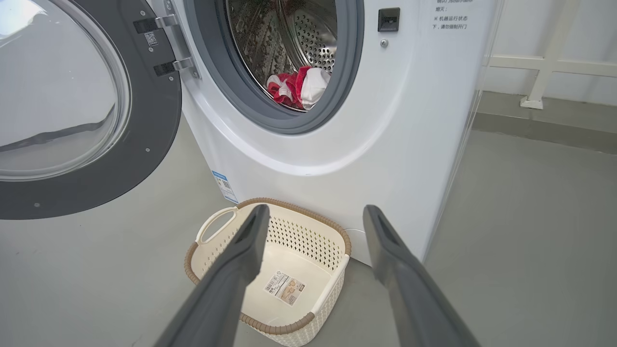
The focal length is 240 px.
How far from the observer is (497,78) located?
1.00 meters

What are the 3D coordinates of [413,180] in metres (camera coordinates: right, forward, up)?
(0.146, 0.326, 0.018)

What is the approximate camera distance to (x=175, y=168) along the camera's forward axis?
104.3cm

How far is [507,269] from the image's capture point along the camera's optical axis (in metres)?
0.50

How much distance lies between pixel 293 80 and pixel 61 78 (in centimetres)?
39.5

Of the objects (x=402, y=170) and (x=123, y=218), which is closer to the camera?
(x=402, y=170)

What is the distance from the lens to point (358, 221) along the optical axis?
45.2 centimetres

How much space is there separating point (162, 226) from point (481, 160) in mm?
1093

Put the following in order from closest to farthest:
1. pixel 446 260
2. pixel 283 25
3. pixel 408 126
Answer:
pixel 408 126
pixel 446 260
pixel 283 25

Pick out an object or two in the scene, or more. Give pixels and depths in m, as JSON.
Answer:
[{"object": "clothes", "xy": [299, 89], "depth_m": 0.475}]

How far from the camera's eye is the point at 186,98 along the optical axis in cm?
54.4

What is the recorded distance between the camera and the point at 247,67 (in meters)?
0.52

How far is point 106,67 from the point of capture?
387 mm

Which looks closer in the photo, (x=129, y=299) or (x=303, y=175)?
(x=303, y=175)

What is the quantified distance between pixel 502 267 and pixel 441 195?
1.153 feet

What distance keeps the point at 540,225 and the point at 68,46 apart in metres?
1.03

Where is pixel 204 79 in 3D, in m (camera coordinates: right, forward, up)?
(-0.218, 0.496, 0.239)

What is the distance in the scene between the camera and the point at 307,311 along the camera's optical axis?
49.3cm
